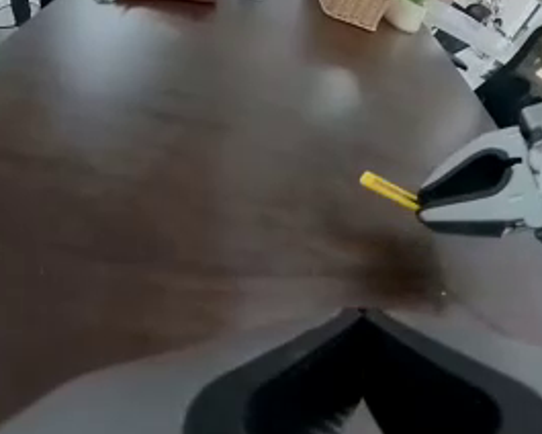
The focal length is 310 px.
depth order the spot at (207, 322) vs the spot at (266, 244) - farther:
the spot at (266, 244)
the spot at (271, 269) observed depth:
235 mm
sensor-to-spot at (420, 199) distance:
253 mm
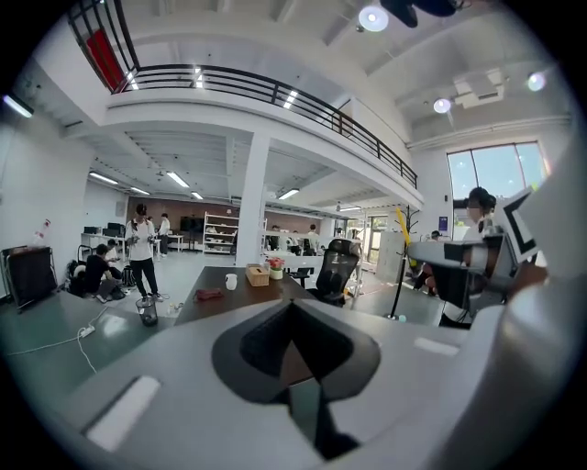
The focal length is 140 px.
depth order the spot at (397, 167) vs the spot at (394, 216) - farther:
the spot at (394, 216)
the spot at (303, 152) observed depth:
1751 mm
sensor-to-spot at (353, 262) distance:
1358 mm
